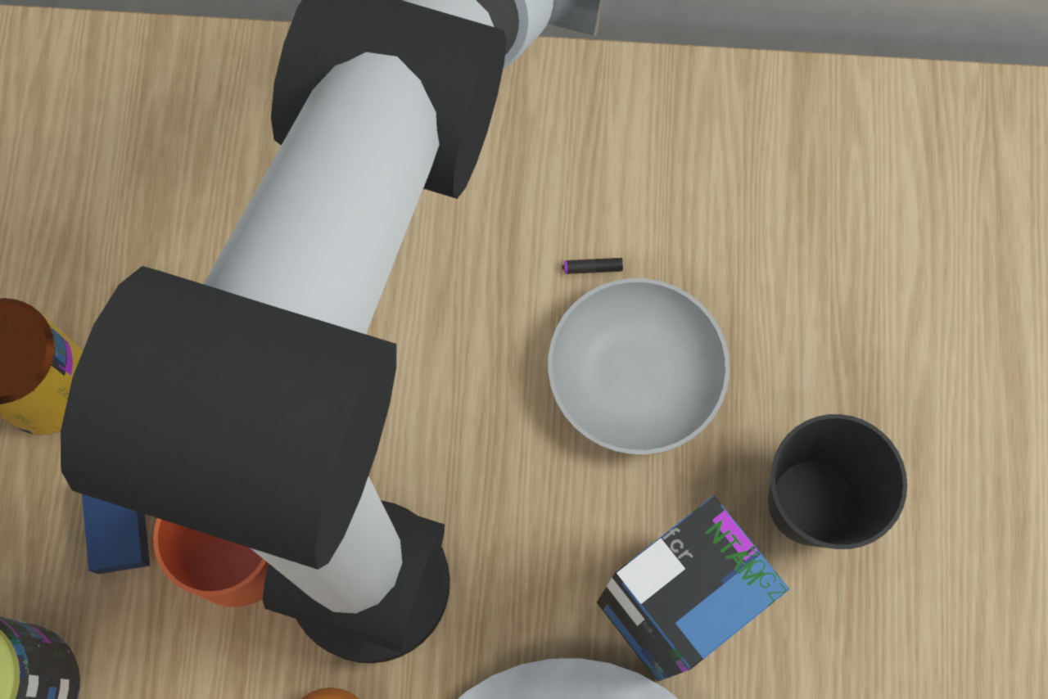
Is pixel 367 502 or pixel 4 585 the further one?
pixel 4 585

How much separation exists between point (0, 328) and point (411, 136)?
0.46 m

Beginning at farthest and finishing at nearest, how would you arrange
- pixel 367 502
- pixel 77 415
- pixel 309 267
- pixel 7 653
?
1. pixel 7 653
2. pixel 367 502
3. pixel 309 267
4. pixel 77 415

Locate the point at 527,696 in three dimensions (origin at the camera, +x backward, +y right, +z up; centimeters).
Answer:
(-102.2, 0.3, -24.0)

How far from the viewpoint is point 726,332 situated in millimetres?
1105

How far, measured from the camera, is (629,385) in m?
1.09

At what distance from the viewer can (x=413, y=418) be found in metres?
1.09

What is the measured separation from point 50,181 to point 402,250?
0.28 metres

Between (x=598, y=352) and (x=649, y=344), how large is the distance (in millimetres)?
39

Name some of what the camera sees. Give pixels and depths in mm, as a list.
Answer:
- battery (593, 265): 1107 mm
- box (690, 591): 857 mm

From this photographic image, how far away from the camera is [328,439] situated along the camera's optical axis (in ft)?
1.59

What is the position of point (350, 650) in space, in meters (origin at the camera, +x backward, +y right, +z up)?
(-1.010, -0.119, -0.206)

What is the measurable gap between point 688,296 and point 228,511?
623mm

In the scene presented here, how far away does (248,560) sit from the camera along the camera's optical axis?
105.6cm

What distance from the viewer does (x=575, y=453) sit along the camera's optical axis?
1.08 meters

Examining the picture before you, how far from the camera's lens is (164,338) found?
0.49 meters

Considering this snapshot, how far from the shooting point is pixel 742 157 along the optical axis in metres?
1.14

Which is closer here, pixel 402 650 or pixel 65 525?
pixel 402 650
